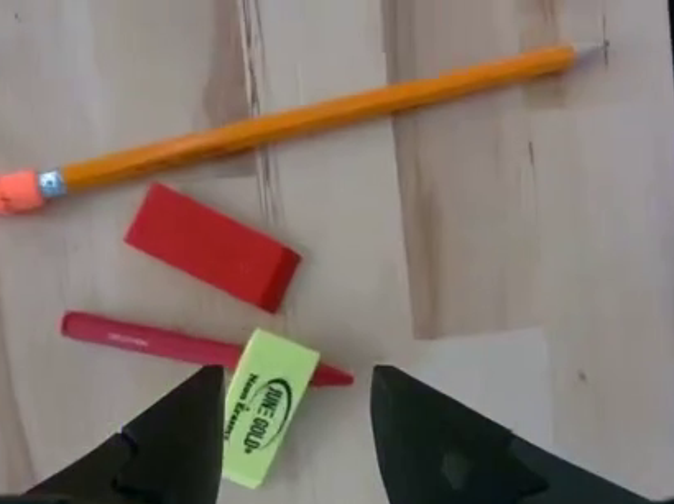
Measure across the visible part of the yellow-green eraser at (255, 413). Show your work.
Actual size ~ 4.5 cm
Opposite edges: (228, 478), (288, 340)
Apparent size = sqrt((288 - 228)**2 + (478 - 340)**2) = 150 px
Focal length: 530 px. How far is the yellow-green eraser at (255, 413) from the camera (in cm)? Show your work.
Depth = focal length * actual size / apparent size = 530 * 4.5 / 150 = 15.9 cm
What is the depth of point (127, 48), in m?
0.162
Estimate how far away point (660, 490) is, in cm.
17.4
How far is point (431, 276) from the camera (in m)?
0.168
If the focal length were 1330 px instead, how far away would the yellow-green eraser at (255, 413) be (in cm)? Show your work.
Depth = focal length * actual size / apparent size = 1330 * 4.5 / 150 = 39.9 cm
